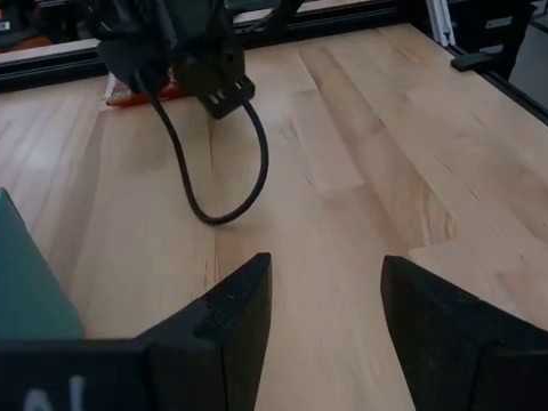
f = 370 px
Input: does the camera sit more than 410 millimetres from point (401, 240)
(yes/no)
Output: No.
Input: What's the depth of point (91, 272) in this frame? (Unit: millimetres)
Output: 295 millimetres.
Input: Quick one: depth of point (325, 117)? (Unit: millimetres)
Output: 416 millimetres.
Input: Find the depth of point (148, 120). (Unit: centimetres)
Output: 45.9 centimetres.
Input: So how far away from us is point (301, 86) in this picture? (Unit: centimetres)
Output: 47.6 centimetres.
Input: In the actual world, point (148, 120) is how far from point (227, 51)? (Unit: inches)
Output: 8.2 inches.
